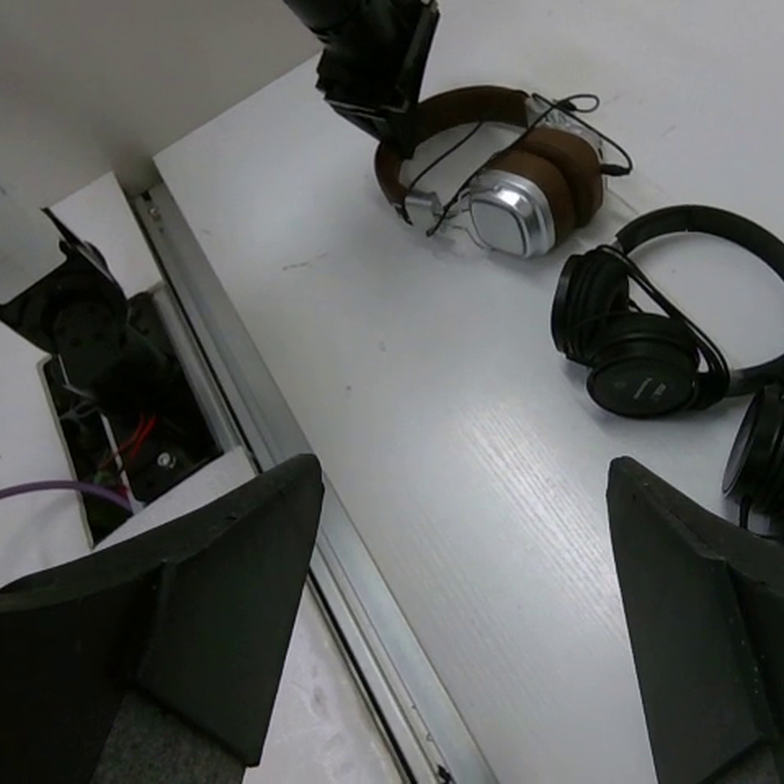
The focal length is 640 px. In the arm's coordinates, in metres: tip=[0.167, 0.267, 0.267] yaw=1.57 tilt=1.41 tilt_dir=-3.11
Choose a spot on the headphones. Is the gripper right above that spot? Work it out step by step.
Headphones: pixel (641, 358)
Going straight down, the gripper lands at: (581, 643)
Gap right in the picture ~ 0.052 m
Gap up in the picture ~ 0.141 m
Picture right, in the arm's axes = (cos(yaw), sin(yaw)) = (cos(1.57), sin(1.57)) = (0.001, 1.000)
Picture up, in the arm's axes = (-sin(yaw), cos(yaw)) = (-1.000, 0.001)
Move = gap right * picture right + gap up * picture up = 0.052 * (0.001, 1.000) + 0.141 * (-1.000, 0.001) = (-0.141, 0.052) m
Goal = tip + move = (0.167, 0.267) + (-0.141, 0.052) = (0.026, 0.319) m
Distance to move = sqrt((-0.141)**2 + 0.052**2) = 0.150 m
Lined up (within 0.02 m)? 0.150 >= 0.02, so no
